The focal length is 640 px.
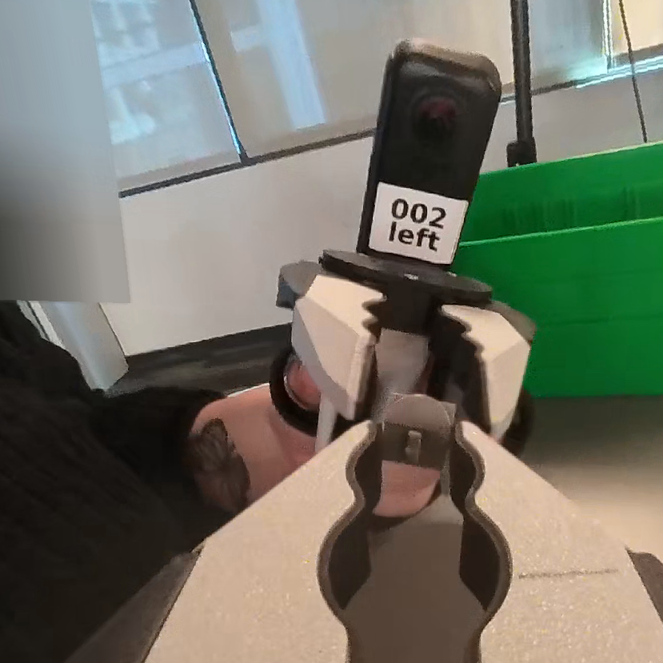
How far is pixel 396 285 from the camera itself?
258 mm

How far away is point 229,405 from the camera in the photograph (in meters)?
0.323

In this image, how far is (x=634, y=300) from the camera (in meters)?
0.334

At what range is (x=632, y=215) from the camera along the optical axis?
504 mm

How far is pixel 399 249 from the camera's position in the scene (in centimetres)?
30.2

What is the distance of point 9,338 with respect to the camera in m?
0.322

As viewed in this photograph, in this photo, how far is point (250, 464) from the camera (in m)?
0.311

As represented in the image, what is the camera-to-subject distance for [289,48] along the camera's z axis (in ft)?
9.651
